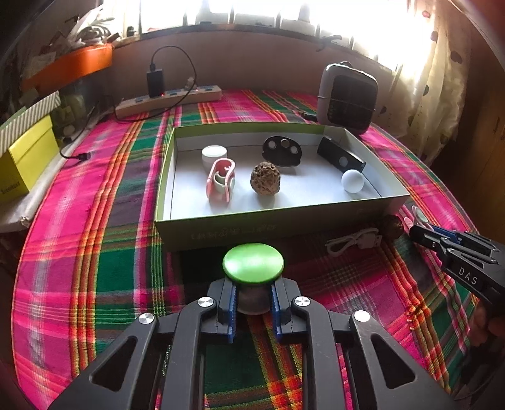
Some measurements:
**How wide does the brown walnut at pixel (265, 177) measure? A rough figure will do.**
1 inch.

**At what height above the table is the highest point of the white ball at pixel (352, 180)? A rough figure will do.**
1 inch.

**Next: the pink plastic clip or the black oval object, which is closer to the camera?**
The pink plastic clip.

